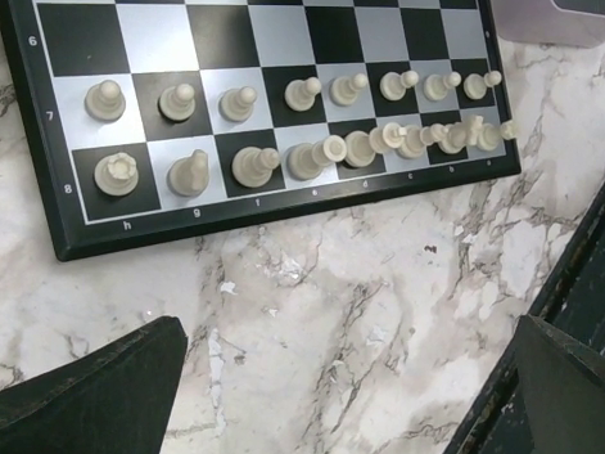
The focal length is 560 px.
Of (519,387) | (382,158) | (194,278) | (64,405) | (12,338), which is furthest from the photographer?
(519,387)

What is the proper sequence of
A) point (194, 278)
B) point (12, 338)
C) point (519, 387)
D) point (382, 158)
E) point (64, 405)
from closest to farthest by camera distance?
point (64, 405) → point (12, 338) → point (194, 278) → point (382, 158) → point (519, 387)

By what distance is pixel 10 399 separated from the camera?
0.095 meters

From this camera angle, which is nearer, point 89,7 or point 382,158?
point 89,7

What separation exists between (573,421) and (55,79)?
0.244m

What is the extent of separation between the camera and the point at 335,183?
307 mm

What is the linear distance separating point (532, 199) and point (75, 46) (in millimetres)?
300

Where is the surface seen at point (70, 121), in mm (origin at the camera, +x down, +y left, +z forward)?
(-45, 99, 259)

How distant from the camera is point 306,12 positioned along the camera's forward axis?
0.308 meters

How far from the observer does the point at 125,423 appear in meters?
0.116

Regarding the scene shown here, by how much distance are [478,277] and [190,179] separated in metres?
0.203

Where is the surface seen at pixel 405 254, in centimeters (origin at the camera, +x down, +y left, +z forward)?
(1.7, -6.5, 34.1)

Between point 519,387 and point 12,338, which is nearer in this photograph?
point 12,338

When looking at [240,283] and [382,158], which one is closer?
[240,283]

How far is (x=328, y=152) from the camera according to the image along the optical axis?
27.8cm

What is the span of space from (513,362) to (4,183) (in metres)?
0.318

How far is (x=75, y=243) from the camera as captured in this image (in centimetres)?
25.5

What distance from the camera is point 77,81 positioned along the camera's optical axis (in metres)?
0.261

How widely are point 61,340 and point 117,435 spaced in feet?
0.549

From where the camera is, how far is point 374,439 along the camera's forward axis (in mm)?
322

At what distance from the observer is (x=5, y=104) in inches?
10.42

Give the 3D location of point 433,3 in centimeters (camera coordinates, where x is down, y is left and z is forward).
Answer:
(-13.8, -8.2, 34.4)

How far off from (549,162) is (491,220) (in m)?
0.074
